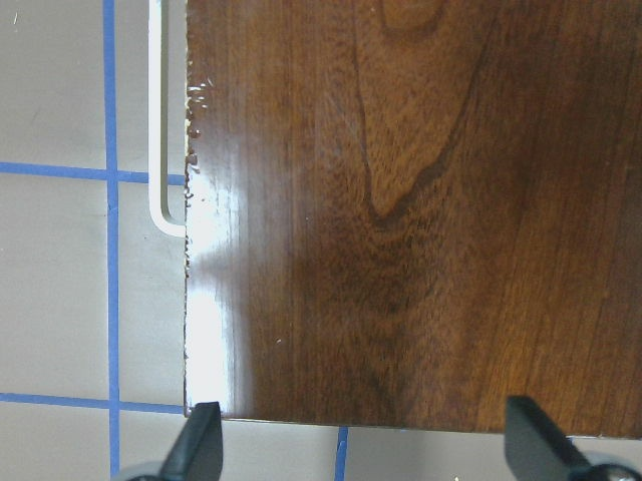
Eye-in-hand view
How much distance separates the camera from the spot at (236, 184) (cm)? Digits only. 23.2
Depth of the spot at (518, 304) from the viewer (cm)? Digits only. 24.5
Does the spot at (105, 220) lie farther from the camera than the spot at (413, 118)? Yes or no? yes
For this image, determine the depth of the spot at (116, 65). Report lengths in cm. Digits only. 42.1
Looking at this photo, what's the depth of the spot at (174, 314) (cm)? Digits only. 46.6
